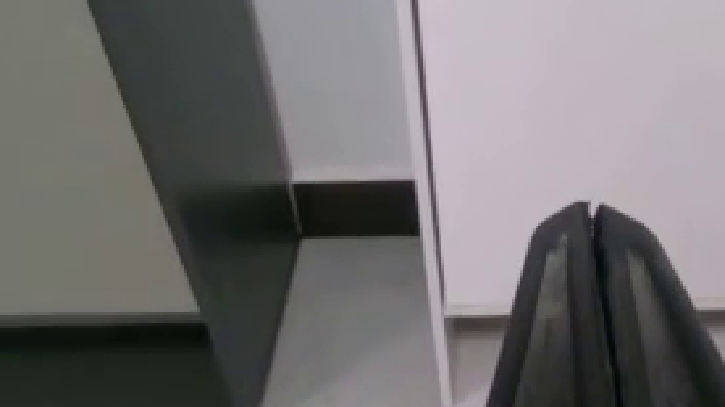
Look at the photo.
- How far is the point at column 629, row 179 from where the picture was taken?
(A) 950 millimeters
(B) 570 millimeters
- B
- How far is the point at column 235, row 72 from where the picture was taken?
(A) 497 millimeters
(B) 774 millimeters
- B
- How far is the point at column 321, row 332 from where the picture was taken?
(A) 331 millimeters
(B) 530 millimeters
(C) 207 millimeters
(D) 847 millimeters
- D
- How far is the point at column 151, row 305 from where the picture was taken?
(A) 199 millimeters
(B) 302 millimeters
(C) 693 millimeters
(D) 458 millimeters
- C
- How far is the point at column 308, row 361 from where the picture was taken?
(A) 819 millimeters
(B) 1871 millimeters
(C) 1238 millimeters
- A
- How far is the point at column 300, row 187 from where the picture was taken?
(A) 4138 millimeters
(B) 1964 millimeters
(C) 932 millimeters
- C
